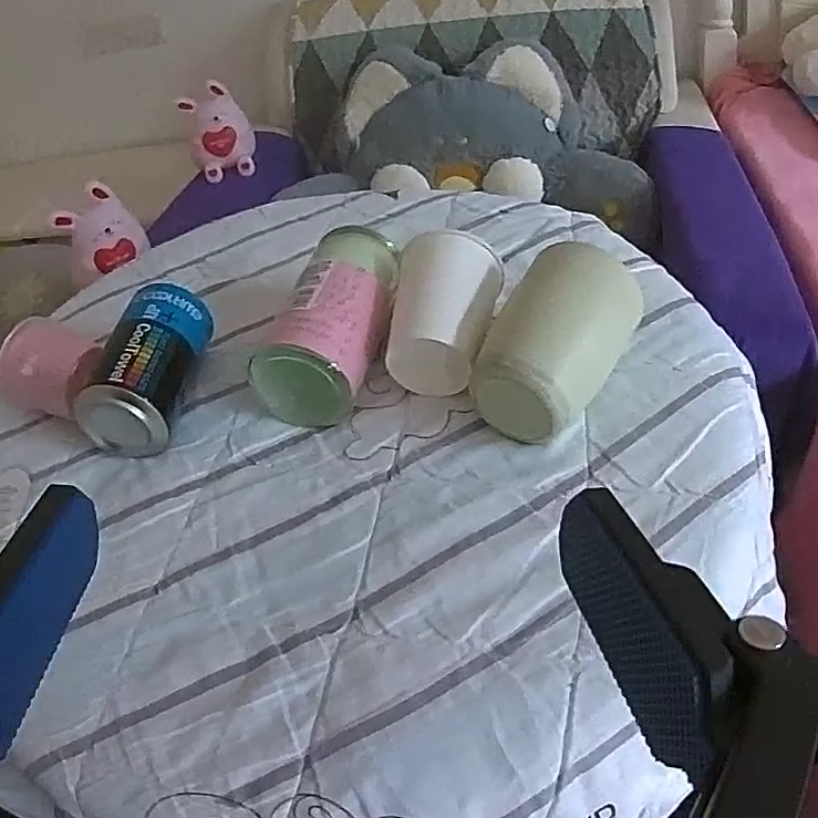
which of the pink cup seen at (45, 360) and the pale green cup seen at (568, 320) does the camera see from farther away
Answer:
pink cup
For a two-finger grasp, how wide is the blue-and-black can in m?
Answer:
0.057
Next, the distance between the pale green cup seen at (568, 320) and the pink cup seen at (45, 360). Use m.
Answer:
0.334
How far into the scene is the blue-and-black can, counting from the camera in m?
Answer:
0.389
Find the distance between the white cup seen at (451, 275) and the camera. Use m.
Answer:
0.410
